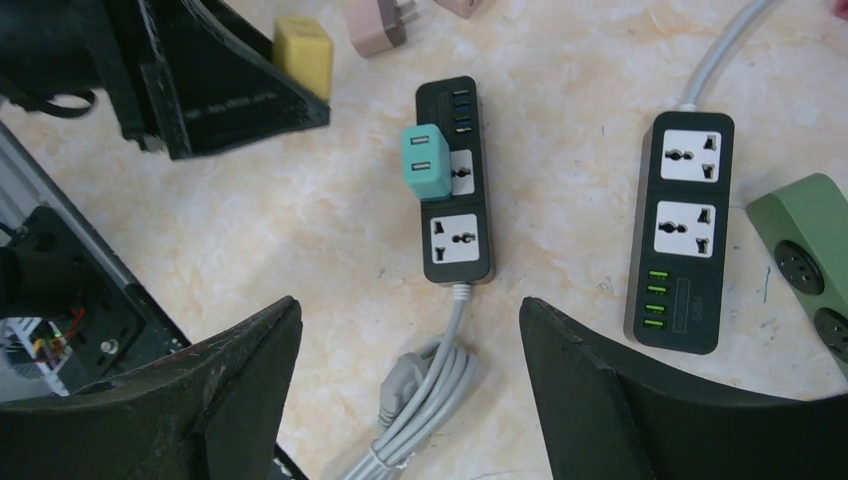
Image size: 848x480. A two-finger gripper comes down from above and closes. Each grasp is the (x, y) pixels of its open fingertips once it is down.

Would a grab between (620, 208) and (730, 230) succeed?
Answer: Yes

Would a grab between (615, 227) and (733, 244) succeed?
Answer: Yes

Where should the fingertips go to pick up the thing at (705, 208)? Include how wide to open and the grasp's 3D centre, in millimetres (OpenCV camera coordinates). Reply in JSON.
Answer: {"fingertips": [[617, 227], [731, 239]], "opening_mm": 72, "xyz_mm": [173, -7, 299]}

